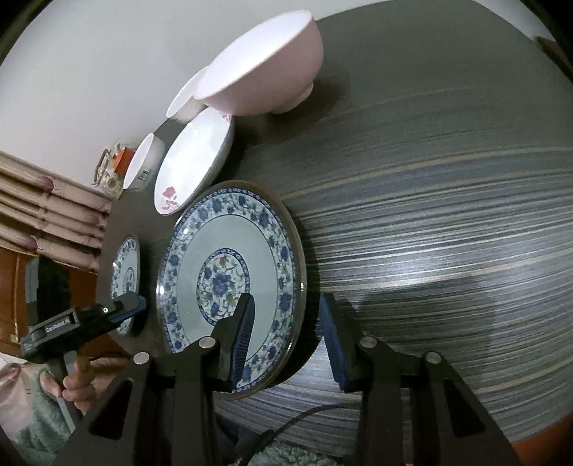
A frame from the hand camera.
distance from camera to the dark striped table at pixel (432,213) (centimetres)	12.3
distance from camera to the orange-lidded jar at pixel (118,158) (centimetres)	49.9
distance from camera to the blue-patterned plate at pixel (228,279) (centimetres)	19.7
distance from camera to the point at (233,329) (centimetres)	9.0
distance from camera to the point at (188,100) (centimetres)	27.7
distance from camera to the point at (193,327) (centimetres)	20.5
